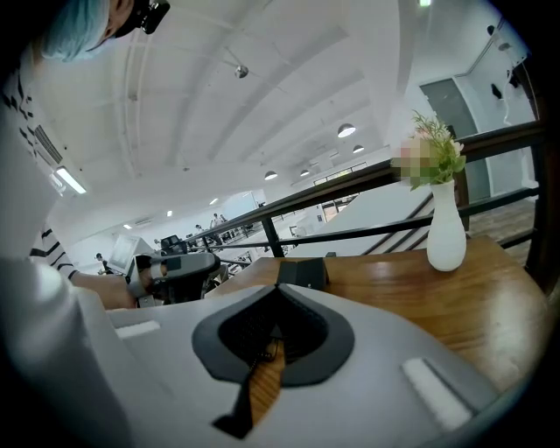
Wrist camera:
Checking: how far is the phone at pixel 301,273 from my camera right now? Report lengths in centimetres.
33.1 centimetres.
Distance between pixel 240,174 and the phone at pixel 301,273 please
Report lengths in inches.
214.4 inches.
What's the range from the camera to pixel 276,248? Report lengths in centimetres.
83.6 centimetres.
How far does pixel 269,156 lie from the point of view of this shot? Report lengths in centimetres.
519.5 centimetres.
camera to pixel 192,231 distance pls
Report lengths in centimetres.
454.0 centimetres.
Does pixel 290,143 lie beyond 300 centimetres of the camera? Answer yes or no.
Yes.
